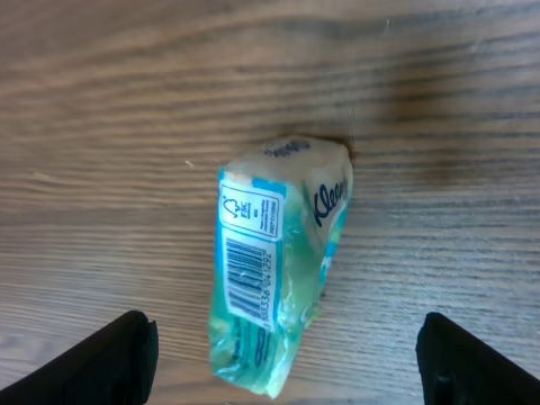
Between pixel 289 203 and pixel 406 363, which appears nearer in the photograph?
pixel 289 203

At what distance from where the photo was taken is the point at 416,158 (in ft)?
0.404

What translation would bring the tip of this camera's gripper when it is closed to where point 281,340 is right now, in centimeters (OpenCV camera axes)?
(0.2, 0.3, 0.4)

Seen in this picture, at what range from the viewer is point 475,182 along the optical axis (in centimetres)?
11.9

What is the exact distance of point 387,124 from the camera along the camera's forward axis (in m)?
0.123

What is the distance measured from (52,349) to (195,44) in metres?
0.222

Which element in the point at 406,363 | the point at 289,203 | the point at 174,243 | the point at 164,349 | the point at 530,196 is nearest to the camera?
the point at 289,203

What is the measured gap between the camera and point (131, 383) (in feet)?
0.283

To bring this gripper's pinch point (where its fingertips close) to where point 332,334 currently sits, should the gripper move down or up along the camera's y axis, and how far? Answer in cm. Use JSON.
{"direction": "down", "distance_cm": 2.4}

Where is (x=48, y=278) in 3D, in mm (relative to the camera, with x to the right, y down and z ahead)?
(-131, 45, 218)

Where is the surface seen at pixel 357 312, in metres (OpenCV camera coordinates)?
(0.036, 0.046, 0.151)

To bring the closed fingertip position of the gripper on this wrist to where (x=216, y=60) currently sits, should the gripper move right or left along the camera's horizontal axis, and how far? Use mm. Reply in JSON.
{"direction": "left", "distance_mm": 21}

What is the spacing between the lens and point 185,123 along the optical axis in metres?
0.150

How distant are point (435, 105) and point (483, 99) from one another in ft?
0.044

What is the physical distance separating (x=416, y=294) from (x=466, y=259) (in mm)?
23

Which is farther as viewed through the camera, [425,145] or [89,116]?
[89,116]

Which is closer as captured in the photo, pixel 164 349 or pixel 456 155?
pixel 456 155

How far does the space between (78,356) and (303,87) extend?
4.06 inches

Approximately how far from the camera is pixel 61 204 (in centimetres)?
19.3

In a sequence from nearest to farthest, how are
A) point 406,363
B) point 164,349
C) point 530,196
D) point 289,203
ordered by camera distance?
point 289,203 < point 530,196 < point 406,363 < point 164,349

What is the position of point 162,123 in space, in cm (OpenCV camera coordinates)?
(-4.5, -3.3, 15.4)

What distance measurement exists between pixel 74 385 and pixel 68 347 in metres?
0.207

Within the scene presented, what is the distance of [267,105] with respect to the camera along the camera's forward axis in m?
0.135

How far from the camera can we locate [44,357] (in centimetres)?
25.1

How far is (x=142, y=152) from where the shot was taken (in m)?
0.163

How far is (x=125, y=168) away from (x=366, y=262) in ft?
0.376

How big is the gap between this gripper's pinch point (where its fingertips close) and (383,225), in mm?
63
